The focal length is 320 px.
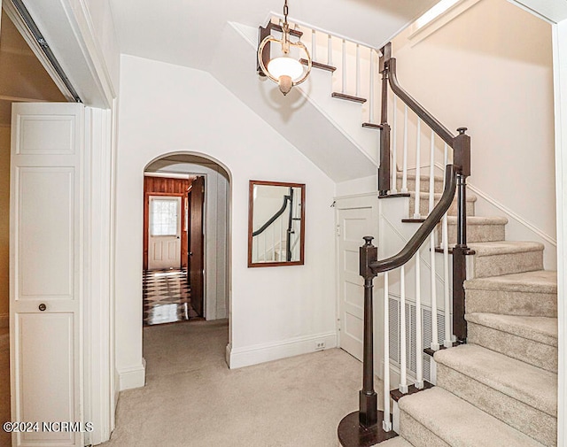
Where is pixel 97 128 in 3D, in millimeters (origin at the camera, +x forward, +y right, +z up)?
(2016, -1190, 605)

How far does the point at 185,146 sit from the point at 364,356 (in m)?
2.26

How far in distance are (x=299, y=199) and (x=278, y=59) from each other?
5.88 feet

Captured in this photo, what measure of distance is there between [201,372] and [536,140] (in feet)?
11.3

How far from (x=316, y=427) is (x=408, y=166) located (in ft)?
9.28

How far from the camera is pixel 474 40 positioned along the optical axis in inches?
116

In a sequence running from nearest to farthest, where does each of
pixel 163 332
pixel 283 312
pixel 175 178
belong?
pixel 283 312 → pixel 163 332 → pixel 175 178

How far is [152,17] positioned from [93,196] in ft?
4.36

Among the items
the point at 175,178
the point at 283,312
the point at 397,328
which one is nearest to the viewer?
the point at 397,328

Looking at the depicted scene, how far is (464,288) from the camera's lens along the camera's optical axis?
204 centimetres

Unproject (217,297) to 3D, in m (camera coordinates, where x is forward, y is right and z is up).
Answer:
(4.65, -0.97, -1.10)

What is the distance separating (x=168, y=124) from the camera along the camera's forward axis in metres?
2.82

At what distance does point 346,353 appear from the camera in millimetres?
3322

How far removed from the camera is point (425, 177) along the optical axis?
2.91 m

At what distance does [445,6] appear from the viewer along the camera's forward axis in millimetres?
3232

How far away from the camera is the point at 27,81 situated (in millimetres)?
1961

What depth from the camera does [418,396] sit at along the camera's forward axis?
70.2 inches

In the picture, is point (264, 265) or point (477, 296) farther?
point (264, 265)

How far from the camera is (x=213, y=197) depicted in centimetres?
469

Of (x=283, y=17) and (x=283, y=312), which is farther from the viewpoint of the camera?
(x=283, y=312)

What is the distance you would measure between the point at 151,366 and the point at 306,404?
5.14 ft

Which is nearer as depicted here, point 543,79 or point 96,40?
point 96,40

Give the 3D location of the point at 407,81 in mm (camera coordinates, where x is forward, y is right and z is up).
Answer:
(3740, 1464, 1679)
